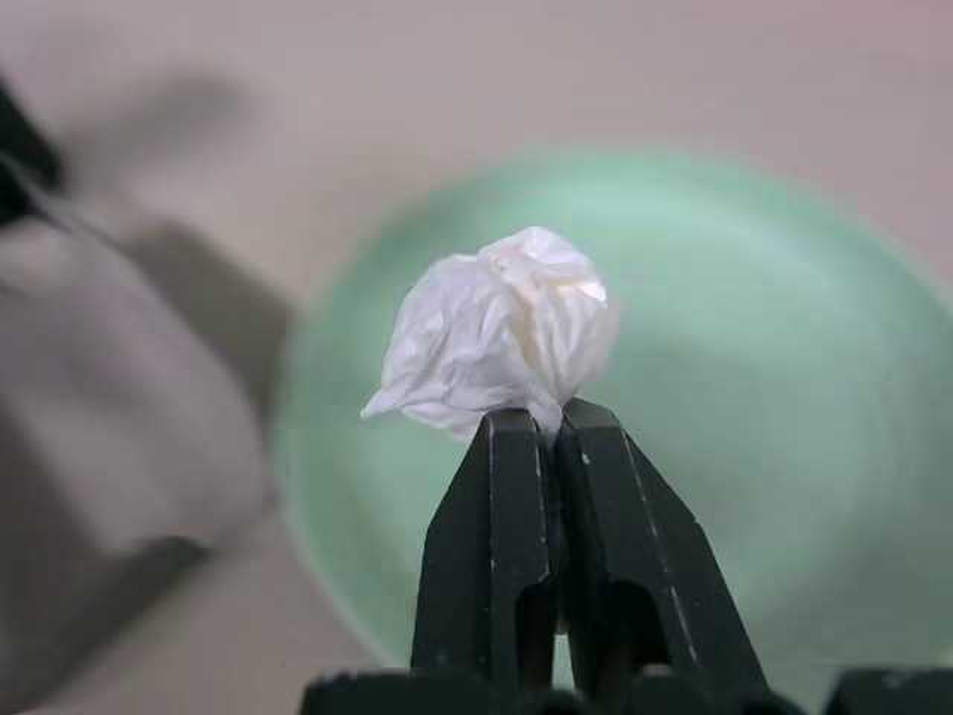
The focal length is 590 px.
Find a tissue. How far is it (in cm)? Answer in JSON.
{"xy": [499, 335], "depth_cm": 9.4}
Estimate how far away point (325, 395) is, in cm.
18.7
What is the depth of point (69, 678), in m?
0.150
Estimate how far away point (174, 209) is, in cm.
24.9
